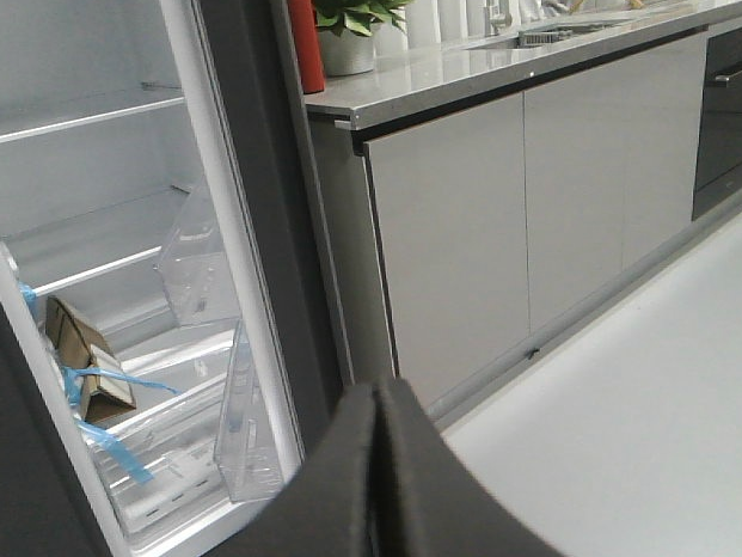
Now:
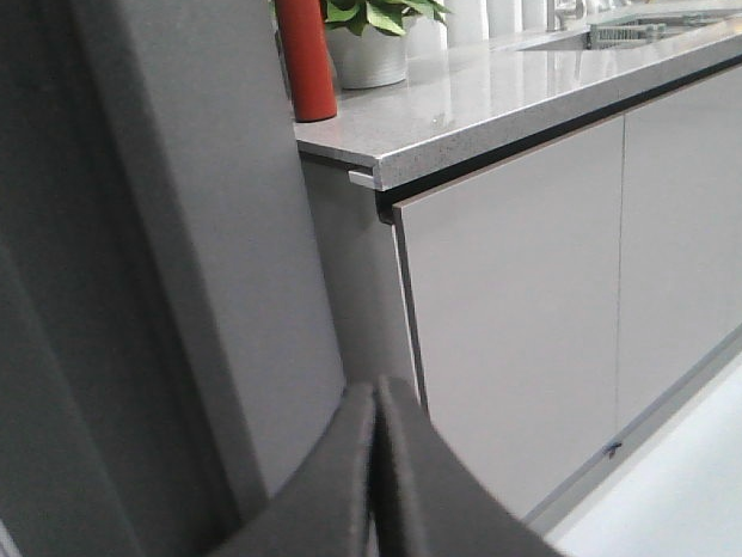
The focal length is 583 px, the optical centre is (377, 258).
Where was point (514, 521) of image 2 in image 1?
on the gripper
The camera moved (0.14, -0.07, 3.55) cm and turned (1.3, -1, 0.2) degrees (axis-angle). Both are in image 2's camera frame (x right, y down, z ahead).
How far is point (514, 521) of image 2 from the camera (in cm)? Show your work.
In image 1: it moves with the camera, so can't triangulate
Depth by eye ~ 6.9 cm
